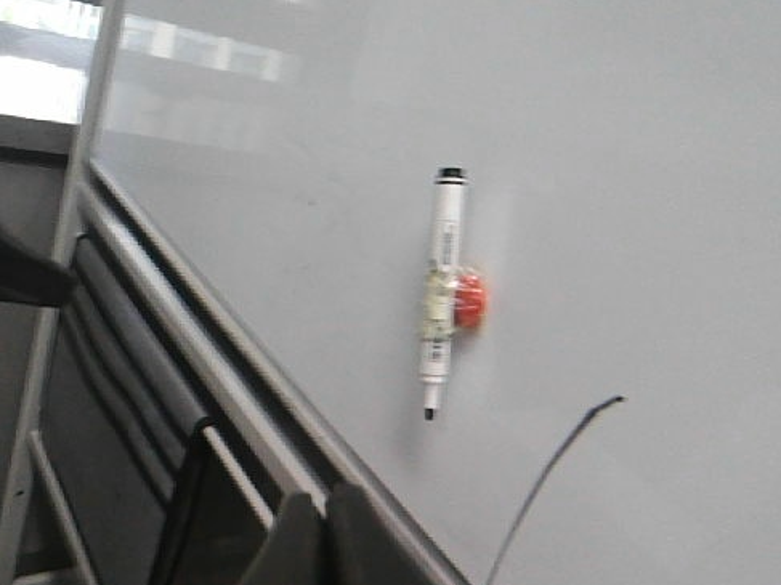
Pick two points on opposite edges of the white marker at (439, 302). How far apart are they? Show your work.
Actual size ≈ 13.5 cm
Edge pixels: (429, 419), (452, 168)
Size in pixels = √((452 − 429)² + (419 − 168)²) = 252 px
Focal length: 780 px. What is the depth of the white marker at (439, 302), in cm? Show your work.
Distance = focal length × actual size / size in pixels = 780 × 13.5 / 252 = 41.8 cm
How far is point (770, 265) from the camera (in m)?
0.30
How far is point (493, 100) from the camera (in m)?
0.41
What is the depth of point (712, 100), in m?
0.32
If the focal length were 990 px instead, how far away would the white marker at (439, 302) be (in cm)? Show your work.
Distance = focal length × actual size / size in pixels = 990 × 13.5 / 252 = 53.0 cm
